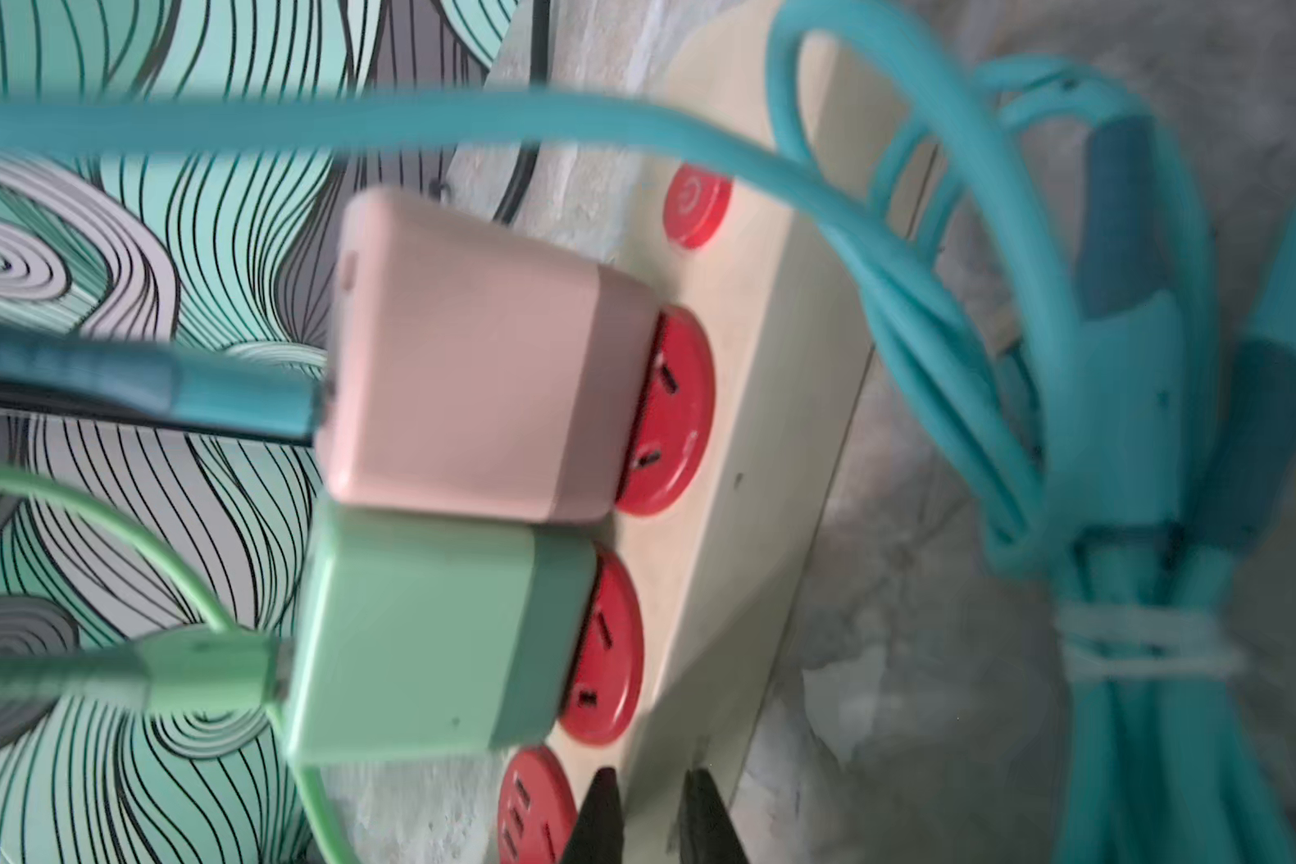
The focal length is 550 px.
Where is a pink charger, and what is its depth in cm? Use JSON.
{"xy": [489, 353], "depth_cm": 8.2}
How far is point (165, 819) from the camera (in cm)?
46.9
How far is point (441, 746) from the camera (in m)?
0.099
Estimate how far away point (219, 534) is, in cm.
56.2
